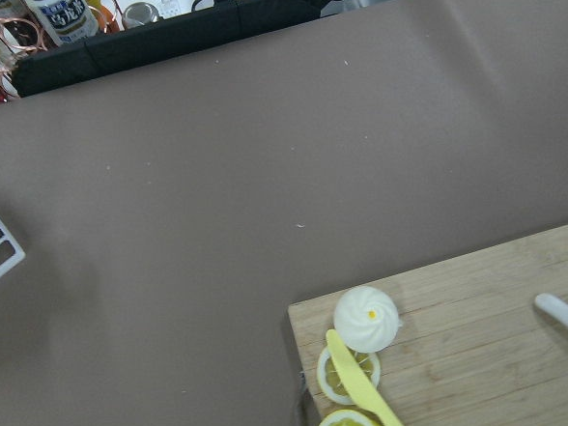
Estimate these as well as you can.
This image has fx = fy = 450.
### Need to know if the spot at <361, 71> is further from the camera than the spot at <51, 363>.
Yep.

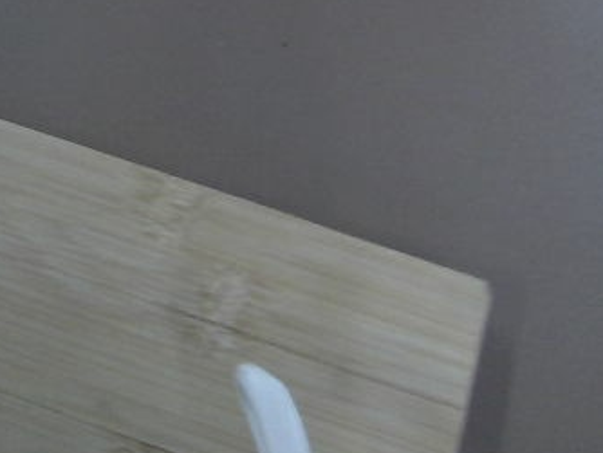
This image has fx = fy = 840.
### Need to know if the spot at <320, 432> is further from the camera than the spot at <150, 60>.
Nope.

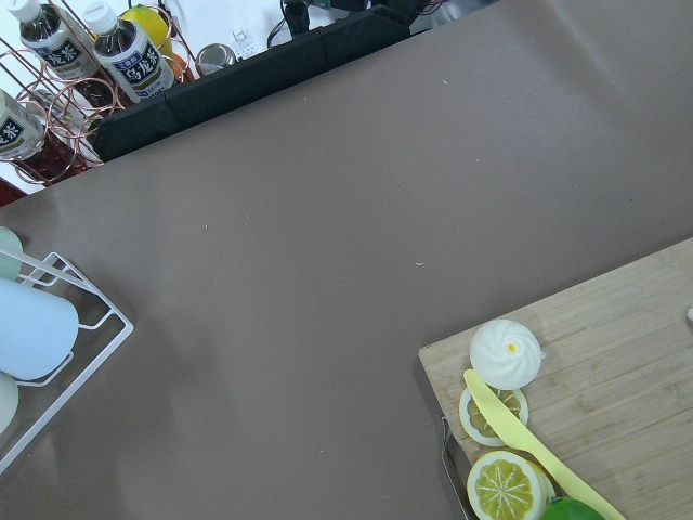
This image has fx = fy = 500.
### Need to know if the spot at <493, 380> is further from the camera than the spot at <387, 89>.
Nope.

